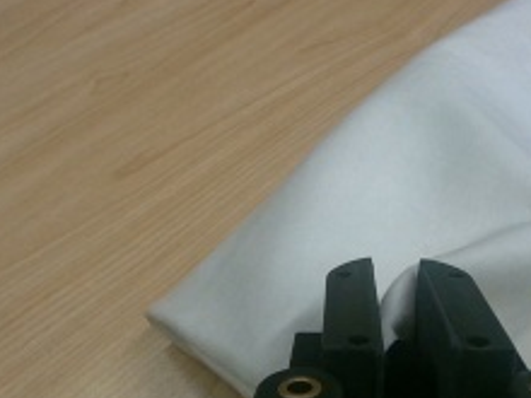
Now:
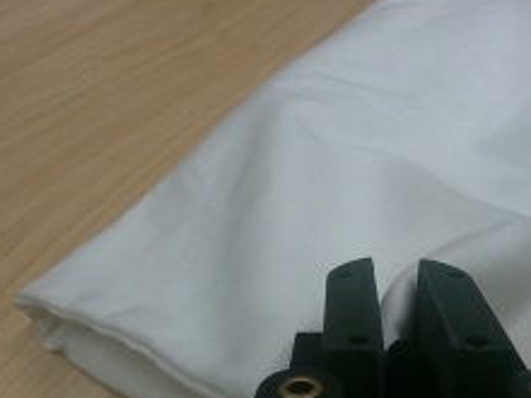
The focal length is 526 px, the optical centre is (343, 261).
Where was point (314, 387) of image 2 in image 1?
on the gripper
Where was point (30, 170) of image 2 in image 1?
[249, 204]
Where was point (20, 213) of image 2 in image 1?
hidden
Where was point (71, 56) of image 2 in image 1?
[260, 43]
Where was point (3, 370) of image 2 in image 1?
out of view
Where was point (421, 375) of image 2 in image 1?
on the gripper
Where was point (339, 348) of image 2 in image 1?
on the gripper
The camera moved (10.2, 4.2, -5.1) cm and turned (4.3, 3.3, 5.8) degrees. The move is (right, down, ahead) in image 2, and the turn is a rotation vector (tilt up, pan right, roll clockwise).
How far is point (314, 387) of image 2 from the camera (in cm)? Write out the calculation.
In image 1: it moves with the camera, so can't triangulate
Depth by eye ≈ 7.0 cm
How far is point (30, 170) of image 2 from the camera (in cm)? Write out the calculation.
In image 1: (249, 204)
Lens distortion: small
With the camera's turn undone = (249, 204) rotated by (-4.3, -3.3, -5.8) degrees = (215, 255)
Parallax in x = 215 - 30 = 185 px
Pixels from centre = 215 - 343 = -128 px
Depth = (focal length * move right - pixels from centre * move ahead) / parallax = (526 * 10.2 - (-128) * (-5.1)) / 185 = (5365.2 - 652.8) / 185 = 4712.4 / 185 = 25.5 cm
